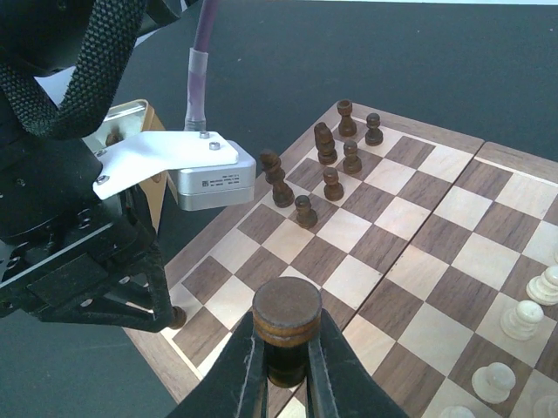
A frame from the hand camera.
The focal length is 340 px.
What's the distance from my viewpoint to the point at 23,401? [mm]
I'd say 262 mm.
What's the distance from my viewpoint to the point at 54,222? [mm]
I'd say 149 mm.
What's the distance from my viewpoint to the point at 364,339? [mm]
I'd say 202 mm.
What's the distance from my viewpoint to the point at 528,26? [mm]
I'd say 384 mm.
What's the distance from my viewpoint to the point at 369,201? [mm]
I'd say 263 mm.
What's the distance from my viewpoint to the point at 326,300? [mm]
I'd say 223 mm.
